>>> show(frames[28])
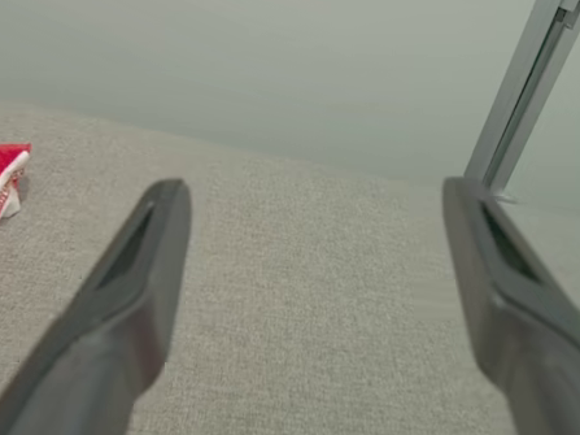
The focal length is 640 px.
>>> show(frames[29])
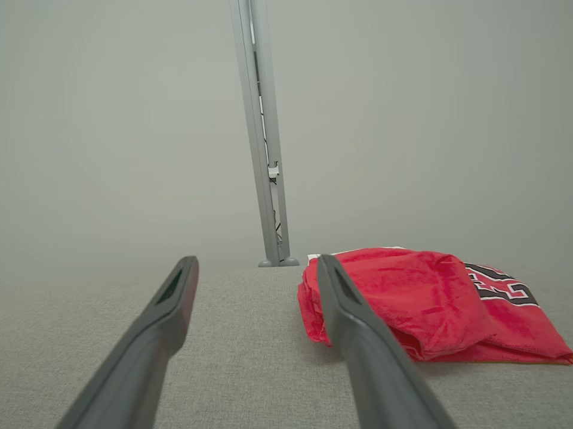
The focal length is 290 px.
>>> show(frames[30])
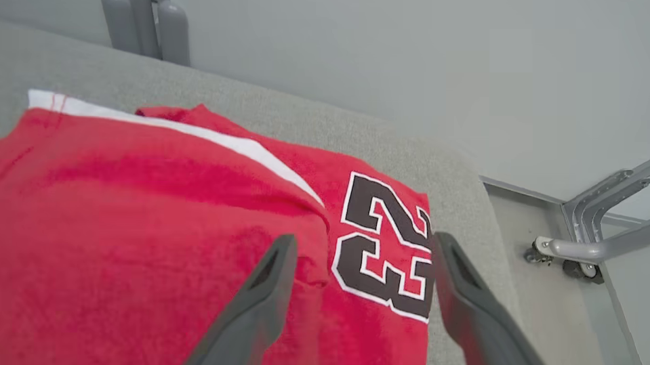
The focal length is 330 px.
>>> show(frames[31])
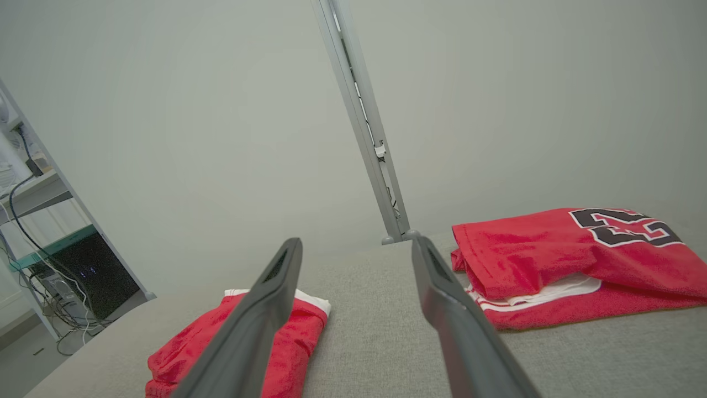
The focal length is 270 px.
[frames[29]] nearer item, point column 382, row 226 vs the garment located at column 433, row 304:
garment located at column 433, row 304
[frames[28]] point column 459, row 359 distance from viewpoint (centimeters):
31.8
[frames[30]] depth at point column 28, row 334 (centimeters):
11.5
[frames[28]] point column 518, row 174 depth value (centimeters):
82.9
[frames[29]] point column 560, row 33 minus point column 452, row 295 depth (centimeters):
31.7
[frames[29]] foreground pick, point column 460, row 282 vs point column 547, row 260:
point column 460, row 282
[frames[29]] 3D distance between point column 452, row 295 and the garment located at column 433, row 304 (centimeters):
2.2
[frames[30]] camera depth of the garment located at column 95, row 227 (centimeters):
13.4
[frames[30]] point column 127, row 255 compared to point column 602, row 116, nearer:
point column 127, row 255
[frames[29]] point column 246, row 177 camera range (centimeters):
72.9
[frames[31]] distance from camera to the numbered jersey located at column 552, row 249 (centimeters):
25.4
